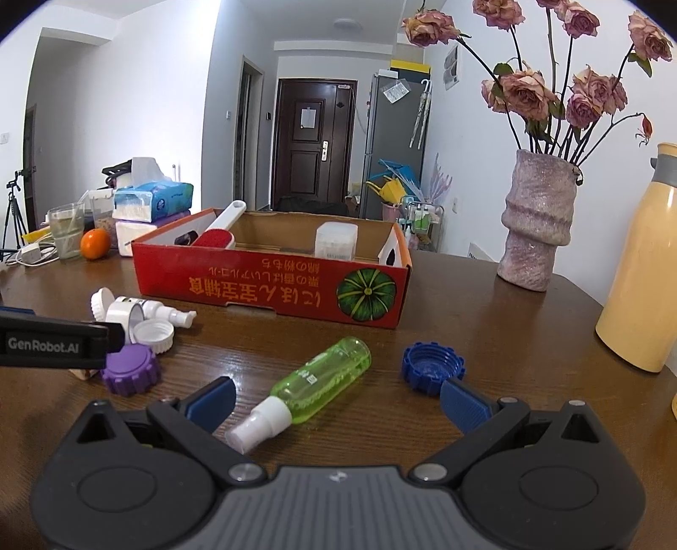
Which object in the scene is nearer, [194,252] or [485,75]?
[194,252]

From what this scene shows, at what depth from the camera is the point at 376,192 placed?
2.685m

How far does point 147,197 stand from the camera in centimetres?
42.4

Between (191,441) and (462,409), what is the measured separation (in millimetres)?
95

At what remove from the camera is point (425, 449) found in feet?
0.627

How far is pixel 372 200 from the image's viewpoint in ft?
9.549

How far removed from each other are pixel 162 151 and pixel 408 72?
2.443 meters

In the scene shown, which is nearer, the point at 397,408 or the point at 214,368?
the point at 397,408

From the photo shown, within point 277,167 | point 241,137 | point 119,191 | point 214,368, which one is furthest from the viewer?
point 277,167

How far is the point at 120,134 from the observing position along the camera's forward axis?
2198 mm

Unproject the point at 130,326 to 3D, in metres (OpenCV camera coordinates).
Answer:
(-0.183, 0.019, 0.230)

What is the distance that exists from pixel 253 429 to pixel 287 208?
173.3 cm

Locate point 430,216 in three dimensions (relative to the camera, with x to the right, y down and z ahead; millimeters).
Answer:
(561, -555, 1855)

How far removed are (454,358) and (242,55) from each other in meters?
3.793

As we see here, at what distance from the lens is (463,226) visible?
158.6cm

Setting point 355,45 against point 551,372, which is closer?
point 551,372

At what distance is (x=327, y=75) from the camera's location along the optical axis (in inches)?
143.83

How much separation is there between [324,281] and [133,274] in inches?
12.42

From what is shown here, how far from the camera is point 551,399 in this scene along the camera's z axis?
23.6cm

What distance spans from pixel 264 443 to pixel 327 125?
474.9cm

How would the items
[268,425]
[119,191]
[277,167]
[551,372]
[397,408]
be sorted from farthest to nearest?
[277,167] → [119,191] → [551,372] → [397,408] → [268,425]

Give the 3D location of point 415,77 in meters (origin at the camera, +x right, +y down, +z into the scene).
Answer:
(0.731, -2.206, 2.393)

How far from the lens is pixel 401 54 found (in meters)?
2.727
